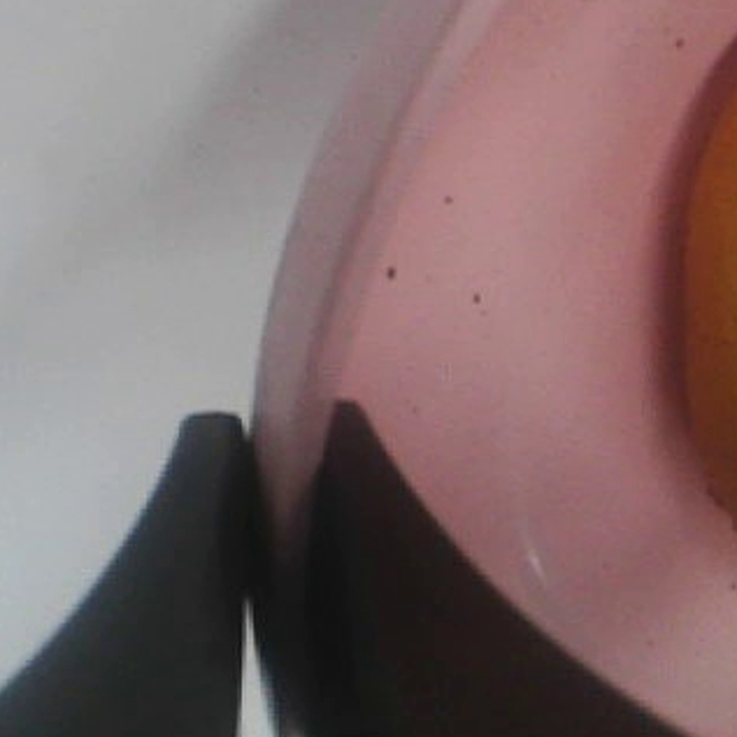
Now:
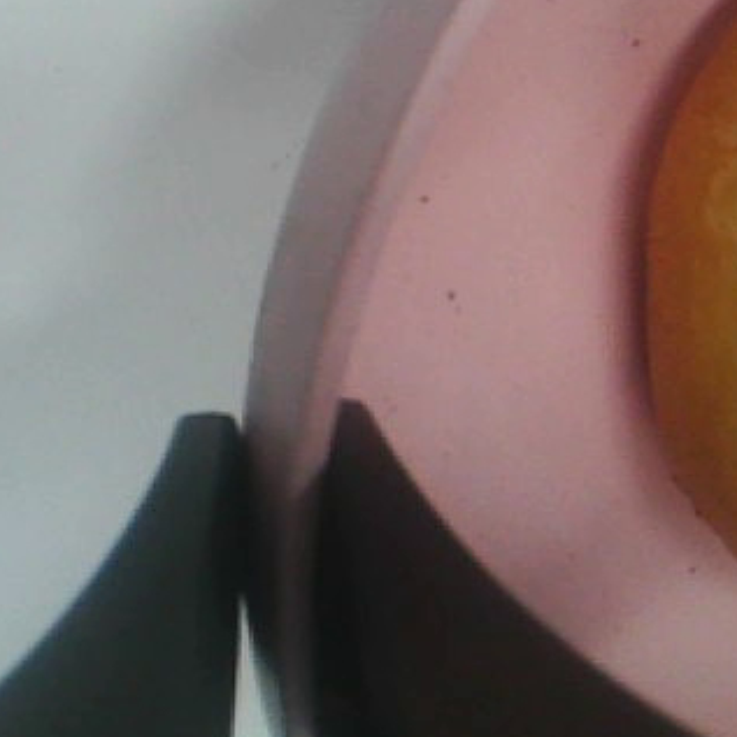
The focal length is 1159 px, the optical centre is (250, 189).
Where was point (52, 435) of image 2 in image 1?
[106, 291]
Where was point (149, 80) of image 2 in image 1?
out of view
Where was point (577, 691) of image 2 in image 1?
on the gripper
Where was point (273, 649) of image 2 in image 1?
on the gripper
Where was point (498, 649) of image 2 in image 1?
on the gripper
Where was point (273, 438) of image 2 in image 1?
on the gripper
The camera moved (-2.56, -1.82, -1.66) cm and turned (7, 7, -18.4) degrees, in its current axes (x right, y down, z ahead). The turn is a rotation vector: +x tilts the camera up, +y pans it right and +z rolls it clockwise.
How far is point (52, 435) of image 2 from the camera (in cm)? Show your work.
In image 1: (106, 291)
Lens distortion: small
Corrected for the turn = (106, 291) rotated by (-7, -7, 18.4) degrees = (-91, 362)
Shift in x = -91 - 52 = -143 px
Pixels from centre = -91 - 250 = -341 px
Depth = (focal length * move right - pixels from centre * move ahead) / shift = (1159 * (-2.56) - (-341) * (-1.66)) / (-143) = (-2967.04 - 566.06) / (-143) = -3533.1 / (-143) = 24.7 cm
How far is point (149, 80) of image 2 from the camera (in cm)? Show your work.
In image 1: out of view, so can't triangulate
Depth by eye: about 23.7 cm
